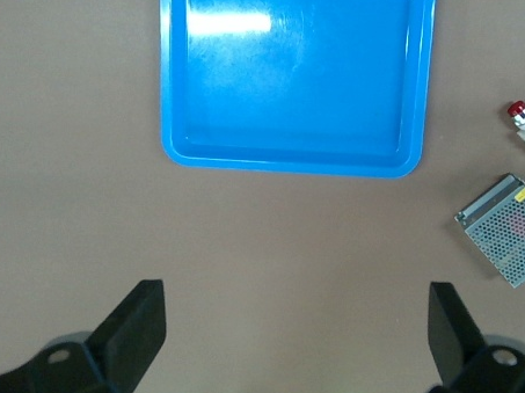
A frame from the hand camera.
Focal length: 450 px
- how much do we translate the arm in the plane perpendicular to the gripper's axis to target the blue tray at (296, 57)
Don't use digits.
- Twenty-seven millimetres left and one hundred twenty-eight millimetres up.
